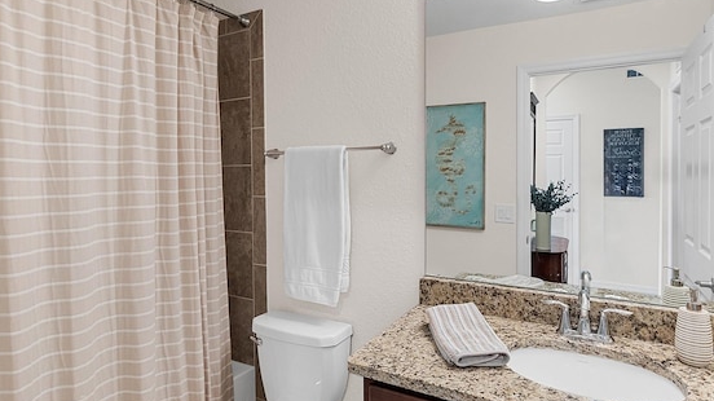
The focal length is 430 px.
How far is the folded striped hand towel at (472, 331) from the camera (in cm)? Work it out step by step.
Edge pixels: (426, 309), (506, 364)
Actual size ≈ 26.5 cm
Size in the image = √((506 − 426)² + (364 − 309)²) = 97 px
Depth = focal length × actual size / size in the image = 430 × 26.5 / 97 = 117.5 cm
